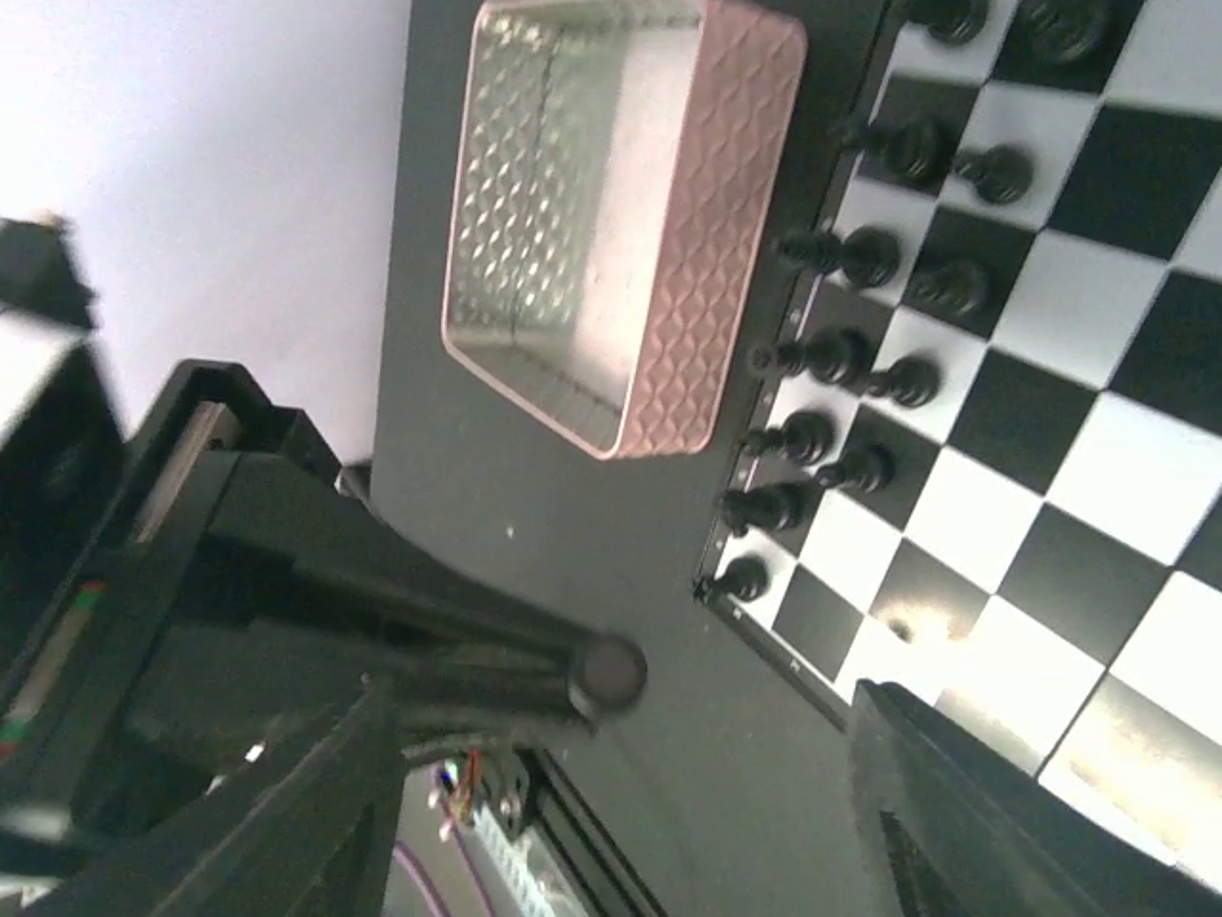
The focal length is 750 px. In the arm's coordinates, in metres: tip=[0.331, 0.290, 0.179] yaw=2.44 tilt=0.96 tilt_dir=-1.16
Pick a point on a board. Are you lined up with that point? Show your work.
Board: pixel (1028, 577)
Spot straight below the gripper: (1102, 559)
Gap right in the picture ≈ -0.018 m
Gap up in the picture ≈ -0.008 m
Picture right, in the arm's axes = (cos(yaw), sin(yaw)) = (cos(2.44), sin(2.44)) = (-0.764, 0.645)
Picture up, in the arm's axes = (-sin(yaw), cos(yaw)) = (-0.645, -0.764)
Move = gap right × picture right + gap up × picture up = -0.018 × (-0.764, 0.645) + (-0.008) × (-0.645, -0.764) = (0.019, -0.005) m
New position = tip + move = (0.331, 0.290) + (0.019, -0.005) = (0.350, 0.285) m
Length of the move = √(0.019² + (-0.005)²) = 0.01965 m
Lined up (within 0.02 m)? 0.01965 < 0.02, so yes
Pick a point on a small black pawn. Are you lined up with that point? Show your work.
Small black pawn: pixel (999, 170)
Spot straight below the gripper: (1102, 559)
Gap right in the picture ≈ -0.026 m
Gap up in the picture ≈ 0.100 m
Picture right, in the arm's axes = (cos(yaw), sin(yaw)) = (cos(2.44), sin(2.44)) = (-0.764, 0.645)
Picture up, in the arm's axes = (-sin(yaw), cos(yaw)) = (-0.645, -0.764)
Move = gap right × picture right + gap up × picture up = -0.026 × (-0.764, 0.645) + 0.100 × (-0.645, -0.764) = (-0.045, -0.093) m
New position = tip + move = (0.331, 0.290) + (-0.045, -0.093) = (0.286, 0.197) m
Length of the move = √((-0.045)² + (-0.093)²) = 0.103 m
Lined up (within 0.02 m)? 0.103 ≥ 0.02, so no
